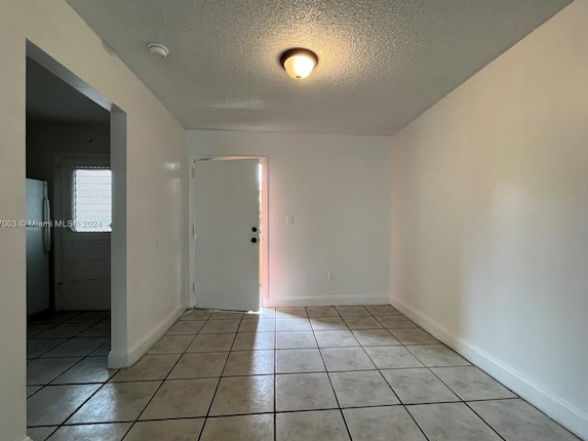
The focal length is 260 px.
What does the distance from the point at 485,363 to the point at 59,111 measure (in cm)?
462

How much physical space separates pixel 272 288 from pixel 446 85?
283 cm

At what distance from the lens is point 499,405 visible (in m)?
1.52

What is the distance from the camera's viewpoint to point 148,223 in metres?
2.33

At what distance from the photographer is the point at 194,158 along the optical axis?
11.1ft

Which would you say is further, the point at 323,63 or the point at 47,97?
the point at 47,97

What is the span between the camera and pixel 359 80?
6.93 feet

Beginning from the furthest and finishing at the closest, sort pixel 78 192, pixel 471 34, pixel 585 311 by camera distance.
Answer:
1. pixel 78 192
2. pixel 471 34
3. pixel 585 311

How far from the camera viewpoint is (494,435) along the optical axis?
4.28ft

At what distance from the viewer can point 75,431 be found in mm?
1370

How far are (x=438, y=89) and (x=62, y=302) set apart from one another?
4.73m

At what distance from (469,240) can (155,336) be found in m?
2.84

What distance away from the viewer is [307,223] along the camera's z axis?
11.3ft

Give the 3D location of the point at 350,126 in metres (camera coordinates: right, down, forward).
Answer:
(0.69, -1.13, 3.16)

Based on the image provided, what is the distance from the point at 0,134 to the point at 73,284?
9.56ft

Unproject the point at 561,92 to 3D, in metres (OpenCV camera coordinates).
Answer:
(1.45, -0.69, 1.40)

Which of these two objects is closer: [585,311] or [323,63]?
[585,311]

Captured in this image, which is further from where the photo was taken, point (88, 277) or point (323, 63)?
point (88, 277)

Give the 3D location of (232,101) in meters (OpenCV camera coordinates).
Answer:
(-0.58, -1.14, 2.52)

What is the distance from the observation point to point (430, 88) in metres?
2.23

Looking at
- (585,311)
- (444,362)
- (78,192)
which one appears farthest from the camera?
(78,192)

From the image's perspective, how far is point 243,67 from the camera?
6.40 feet

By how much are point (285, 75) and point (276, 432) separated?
92.3 inches
